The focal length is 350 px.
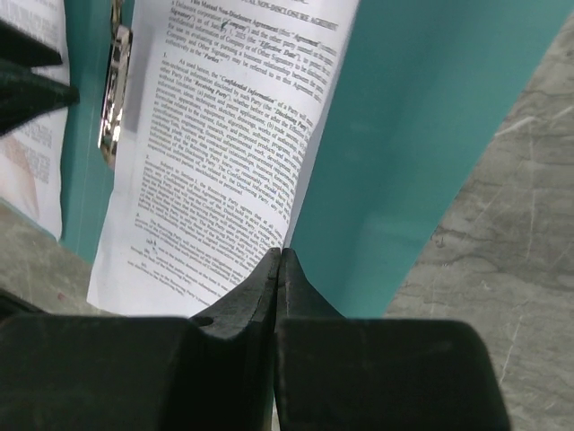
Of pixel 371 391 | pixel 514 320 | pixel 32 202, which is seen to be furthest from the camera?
pixel 32 202

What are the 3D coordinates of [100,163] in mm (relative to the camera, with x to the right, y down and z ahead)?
(-153, -39, 277)

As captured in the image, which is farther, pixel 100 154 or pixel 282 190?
pixel 100 154

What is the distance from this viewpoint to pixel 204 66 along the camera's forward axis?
0.701 ft

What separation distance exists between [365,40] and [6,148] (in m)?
0.34

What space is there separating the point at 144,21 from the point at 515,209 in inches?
9.59

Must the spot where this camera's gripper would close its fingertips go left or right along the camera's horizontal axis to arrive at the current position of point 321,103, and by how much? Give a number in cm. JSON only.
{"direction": "right", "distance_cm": 2.0}

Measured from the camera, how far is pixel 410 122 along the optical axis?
0.18m

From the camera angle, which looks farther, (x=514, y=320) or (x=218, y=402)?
(x=514, y=320)

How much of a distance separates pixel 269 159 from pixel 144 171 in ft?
0.34

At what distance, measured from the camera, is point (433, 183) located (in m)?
0.18

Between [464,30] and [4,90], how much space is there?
0.25 metres

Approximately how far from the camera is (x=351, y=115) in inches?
7.49

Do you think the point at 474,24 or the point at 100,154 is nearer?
the point at 474,24

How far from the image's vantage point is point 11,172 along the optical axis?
0.33 metres

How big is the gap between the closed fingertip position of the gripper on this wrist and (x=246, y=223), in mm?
87

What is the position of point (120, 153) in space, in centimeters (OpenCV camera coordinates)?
(-12.8, -4.4, 25.8)

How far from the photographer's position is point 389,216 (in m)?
0.20

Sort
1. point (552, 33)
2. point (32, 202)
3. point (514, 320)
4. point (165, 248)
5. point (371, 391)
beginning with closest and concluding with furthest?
point (371, 391) < point (552, 33) < point (514, 320) < point (165, 248) < point (32, 202)

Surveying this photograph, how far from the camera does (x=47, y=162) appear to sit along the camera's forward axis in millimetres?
302

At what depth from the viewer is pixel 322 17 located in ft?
0.59

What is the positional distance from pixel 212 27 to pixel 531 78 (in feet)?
0.56

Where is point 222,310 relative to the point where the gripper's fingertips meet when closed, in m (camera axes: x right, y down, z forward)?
(-0.011, 0.004, -0.067)

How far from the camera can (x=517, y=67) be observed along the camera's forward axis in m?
0.15

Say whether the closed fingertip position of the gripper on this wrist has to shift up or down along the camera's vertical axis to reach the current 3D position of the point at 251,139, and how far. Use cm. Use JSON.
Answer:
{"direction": "up", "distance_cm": 6.3}

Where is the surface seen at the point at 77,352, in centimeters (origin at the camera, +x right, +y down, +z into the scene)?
(-2.0, 1.3, 3.2)

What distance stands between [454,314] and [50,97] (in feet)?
0.93
